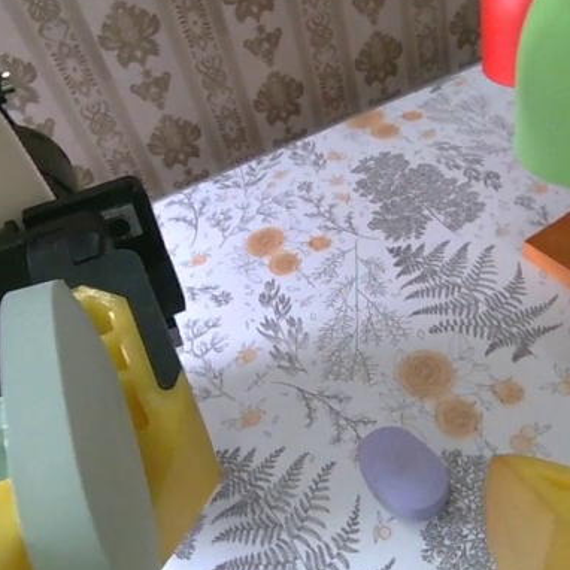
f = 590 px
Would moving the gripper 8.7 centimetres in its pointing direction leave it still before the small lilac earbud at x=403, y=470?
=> yes
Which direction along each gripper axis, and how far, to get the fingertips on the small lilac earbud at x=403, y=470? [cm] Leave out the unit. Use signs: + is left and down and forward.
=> -6.9, 18.5, 19.1
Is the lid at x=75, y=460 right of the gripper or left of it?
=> left
